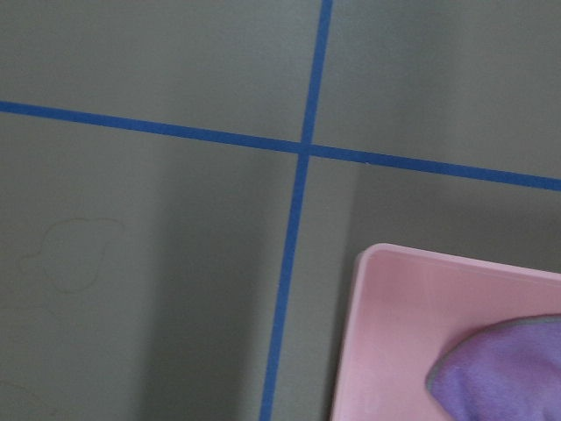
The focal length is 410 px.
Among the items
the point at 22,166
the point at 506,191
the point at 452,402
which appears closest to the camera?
the point at 452,402

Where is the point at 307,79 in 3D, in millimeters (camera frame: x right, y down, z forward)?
(23, -117, 365)

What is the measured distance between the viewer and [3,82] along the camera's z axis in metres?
0.38

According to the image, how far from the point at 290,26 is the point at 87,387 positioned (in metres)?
0.38

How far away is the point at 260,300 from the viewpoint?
1.183 ft

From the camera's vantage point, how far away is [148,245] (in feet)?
1.21

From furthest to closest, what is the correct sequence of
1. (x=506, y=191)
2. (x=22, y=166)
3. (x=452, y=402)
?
(x=22, y=166)
(x=506, y=191)
(x=452, y=402)

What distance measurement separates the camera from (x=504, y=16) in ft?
1.17

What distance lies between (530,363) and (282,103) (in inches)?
11.59

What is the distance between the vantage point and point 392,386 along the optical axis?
34.4cm

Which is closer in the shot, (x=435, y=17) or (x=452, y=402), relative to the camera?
(x=452, y=402)

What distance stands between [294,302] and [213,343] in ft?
0.27

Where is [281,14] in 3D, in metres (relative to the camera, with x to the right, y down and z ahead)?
(0.000, -0.177, 0.369)

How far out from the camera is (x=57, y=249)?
374 millimetres

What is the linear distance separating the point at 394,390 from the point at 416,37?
30.9cm

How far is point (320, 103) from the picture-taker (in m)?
0.36

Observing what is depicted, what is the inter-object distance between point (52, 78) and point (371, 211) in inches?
12.67

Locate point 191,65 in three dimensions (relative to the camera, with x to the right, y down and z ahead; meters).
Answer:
(-0.083, -0.132, 0.373)

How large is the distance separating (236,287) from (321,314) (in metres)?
0.08

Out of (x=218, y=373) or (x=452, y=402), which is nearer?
(x=452, y=402)

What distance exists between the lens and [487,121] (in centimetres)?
35.4

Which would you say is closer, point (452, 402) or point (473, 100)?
point (452, 402)

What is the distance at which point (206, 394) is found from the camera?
0.36 meters
